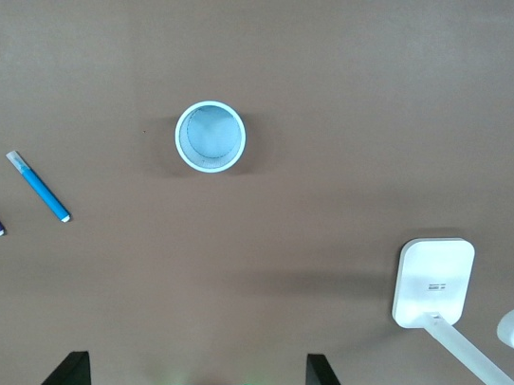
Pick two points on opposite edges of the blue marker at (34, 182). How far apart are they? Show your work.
Actual size ≈ 13.5 cm
Edges: (9, 152), (67, 220)
Size in the image = √((67 - 9)² + (220 - 152)²) = 89 px
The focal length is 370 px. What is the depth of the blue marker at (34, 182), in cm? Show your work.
Depth = focal length · actual size / size in the image = 370 · 13.5 / 89 = 56.1 cm
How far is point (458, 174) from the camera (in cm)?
58.1
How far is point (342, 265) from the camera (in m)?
0.632
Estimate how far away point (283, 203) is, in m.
0.596
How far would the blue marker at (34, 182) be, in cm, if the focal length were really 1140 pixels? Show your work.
Depth = focal length · actual size / size in the image = 1140 · 13.5 / 89 = 172.9 cm
